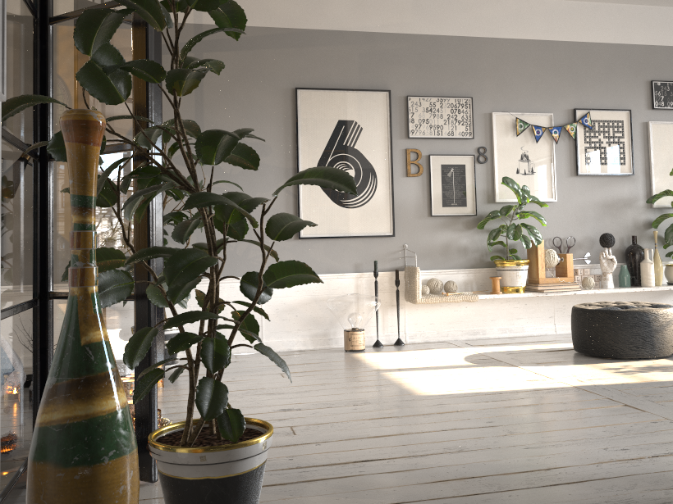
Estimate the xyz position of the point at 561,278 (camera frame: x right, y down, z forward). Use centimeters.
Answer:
(190, 22, 610)

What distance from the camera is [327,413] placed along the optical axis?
12.0 feet

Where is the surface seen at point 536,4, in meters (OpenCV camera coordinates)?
(1.80, -2.23, 6.34)

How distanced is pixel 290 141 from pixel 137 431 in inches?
141

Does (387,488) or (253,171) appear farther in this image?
(253,171)

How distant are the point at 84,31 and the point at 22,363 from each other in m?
1.24

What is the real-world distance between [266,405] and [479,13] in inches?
160

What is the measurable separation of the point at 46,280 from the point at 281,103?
10.8 feet

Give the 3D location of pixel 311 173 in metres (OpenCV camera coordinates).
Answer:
(-0.07, -0.22, 2.00)

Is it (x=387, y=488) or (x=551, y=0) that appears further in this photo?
(x=551, y=0)

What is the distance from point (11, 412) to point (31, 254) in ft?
2.05

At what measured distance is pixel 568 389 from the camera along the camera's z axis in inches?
158

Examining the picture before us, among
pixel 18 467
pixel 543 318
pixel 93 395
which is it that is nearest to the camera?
pixel 93 395

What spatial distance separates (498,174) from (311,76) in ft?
5.98

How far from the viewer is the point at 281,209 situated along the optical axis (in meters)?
5.87

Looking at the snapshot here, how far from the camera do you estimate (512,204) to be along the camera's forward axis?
20.6ft

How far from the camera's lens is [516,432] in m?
3.17

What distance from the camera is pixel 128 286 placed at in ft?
7.20

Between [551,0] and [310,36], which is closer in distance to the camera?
[310,36]

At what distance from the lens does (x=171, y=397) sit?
4190 mm

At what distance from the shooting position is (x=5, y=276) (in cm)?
241

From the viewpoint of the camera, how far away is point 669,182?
6595 mm

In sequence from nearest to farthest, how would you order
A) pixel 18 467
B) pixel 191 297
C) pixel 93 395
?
1. pixel 93 395
2. pixel 18 467
3. pixel 191 297
